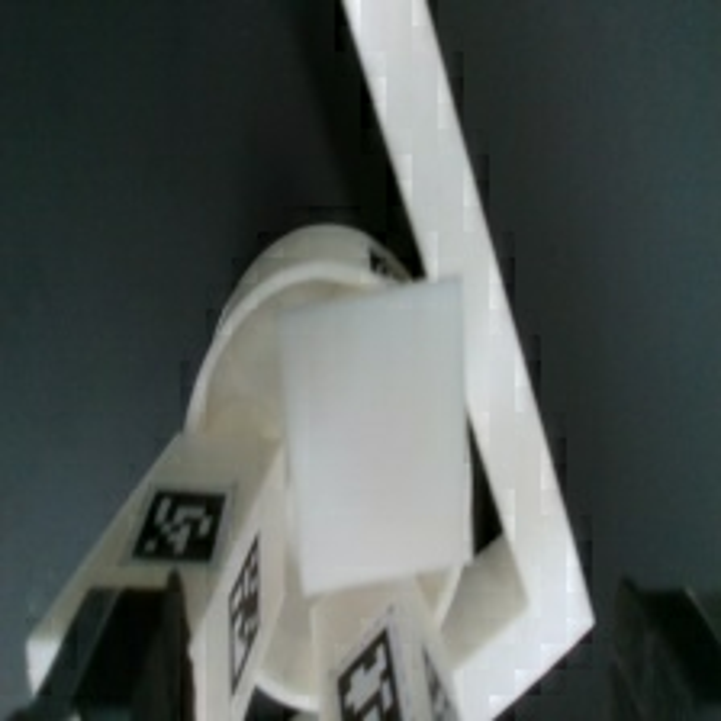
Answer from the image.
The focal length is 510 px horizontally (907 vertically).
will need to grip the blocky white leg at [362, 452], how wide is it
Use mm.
33 millimeters
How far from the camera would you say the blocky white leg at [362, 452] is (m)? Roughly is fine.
0.10 meters
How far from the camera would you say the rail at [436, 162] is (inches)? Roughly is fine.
6 inches
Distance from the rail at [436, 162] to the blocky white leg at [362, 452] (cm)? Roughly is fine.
8 centimeters
